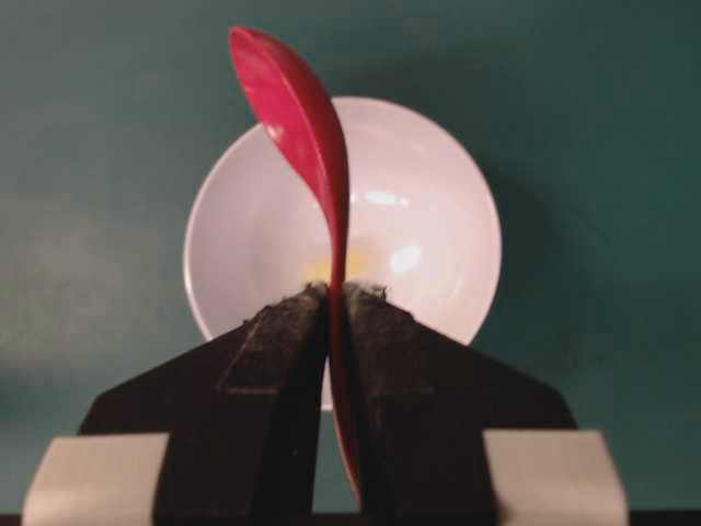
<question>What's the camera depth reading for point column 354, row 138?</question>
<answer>~382 mm</answer>
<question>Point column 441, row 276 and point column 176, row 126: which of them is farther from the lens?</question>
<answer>Point column 176, row 126</answer>
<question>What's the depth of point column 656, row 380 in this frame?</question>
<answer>~376 mm</answer>
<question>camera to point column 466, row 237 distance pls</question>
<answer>~365 mm</answer>
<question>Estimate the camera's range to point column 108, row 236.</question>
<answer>~433 mm</answer>
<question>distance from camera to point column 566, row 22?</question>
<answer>~423 mm</answer>
